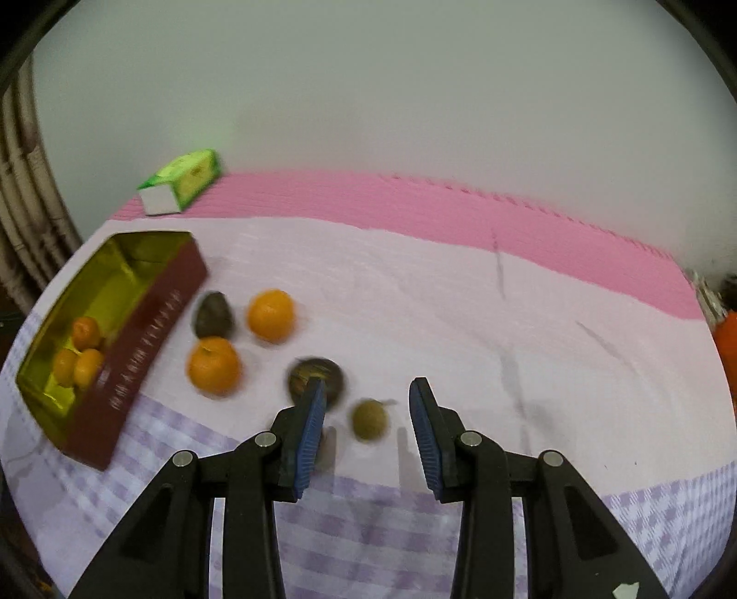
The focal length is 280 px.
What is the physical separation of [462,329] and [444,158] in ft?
0.891

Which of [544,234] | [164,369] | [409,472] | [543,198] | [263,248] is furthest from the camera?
[543,198]

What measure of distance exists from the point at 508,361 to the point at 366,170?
33.9cm

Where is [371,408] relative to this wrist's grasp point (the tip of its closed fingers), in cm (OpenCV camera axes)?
(0.2, 1.9, 3.0)

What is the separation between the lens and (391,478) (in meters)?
0.148

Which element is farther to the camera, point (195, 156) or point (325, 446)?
point (195, 156)

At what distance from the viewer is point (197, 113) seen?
33.7cm

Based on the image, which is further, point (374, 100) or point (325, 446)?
point (374, 100)

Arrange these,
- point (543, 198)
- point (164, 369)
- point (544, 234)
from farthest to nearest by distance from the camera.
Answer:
point (543, 198), point (544, 234), point (164, 369)

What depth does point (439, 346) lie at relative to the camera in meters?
0.211

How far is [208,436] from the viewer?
15.8 cm

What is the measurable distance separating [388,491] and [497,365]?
123 mm

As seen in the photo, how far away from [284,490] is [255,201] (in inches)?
15.17

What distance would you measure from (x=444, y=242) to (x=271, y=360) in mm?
215

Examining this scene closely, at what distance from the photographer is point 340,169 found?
40.1cm

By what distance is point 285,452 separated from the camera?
7.1 cm

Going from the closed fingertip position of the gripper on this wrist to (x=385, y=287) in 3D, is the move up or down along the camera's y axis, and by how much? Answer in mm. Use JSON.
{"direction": "up", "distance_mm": 59}

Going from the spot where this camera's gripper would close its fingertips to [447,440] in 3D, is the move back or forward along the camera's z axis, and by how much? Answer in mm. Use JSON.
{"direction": "back", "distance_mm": 53}

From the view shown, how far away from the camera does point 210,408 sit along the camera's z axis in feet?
0.563

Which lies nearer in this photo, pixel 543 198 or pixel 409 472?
pixel 409 472

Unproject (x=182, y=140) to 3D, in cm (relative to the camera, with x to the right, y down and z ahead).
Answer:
(-35.0, -32.7, 38.0)

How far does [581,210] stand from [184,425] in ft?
1.864

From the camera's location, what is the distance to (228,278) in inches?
10.18

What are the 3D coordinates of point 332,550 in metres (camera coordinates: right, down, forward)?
(-0.019, 0.135, 0.117)

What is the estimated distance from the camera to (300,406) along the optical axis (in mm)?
91

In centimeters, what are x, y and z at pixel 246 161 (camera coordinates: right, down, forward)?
(-20.7, -26.1, 41.1)

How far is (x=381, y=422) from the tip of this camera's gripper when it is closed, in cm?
4.0
